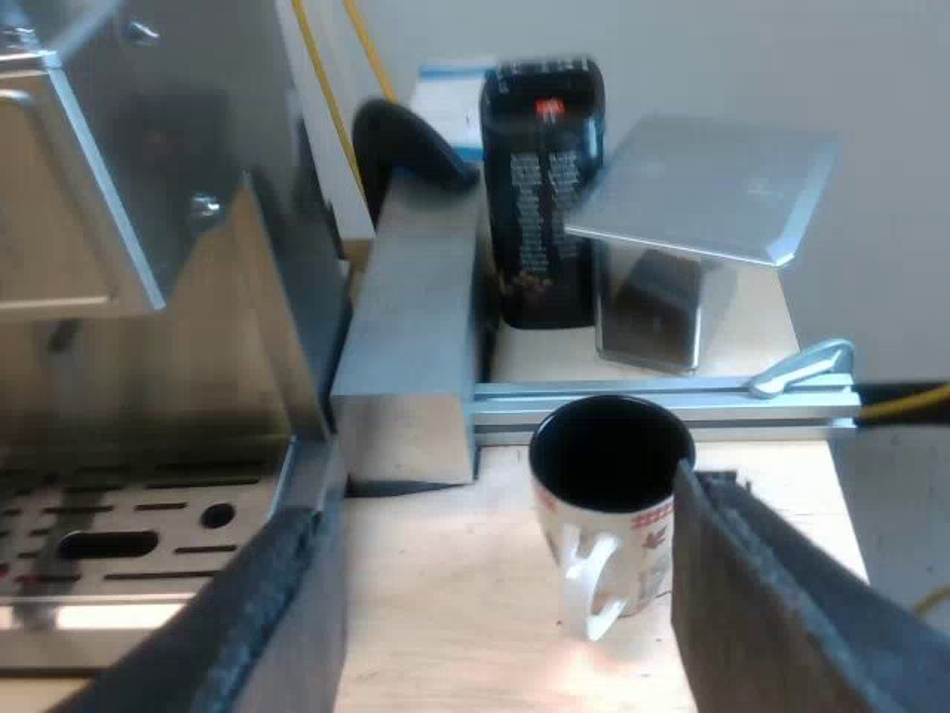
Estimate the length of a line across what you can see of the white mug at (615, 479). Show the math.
Actual size: about 11.6 cm
Edges: (600, 397), (639, 611)
Size in the image = sqrt((639 - 600)^2 + (611 - 397)^2) = 218 px
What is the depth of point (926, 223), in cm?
144.7
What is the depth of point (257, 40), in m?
0.462
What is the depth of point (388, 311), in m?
0.588
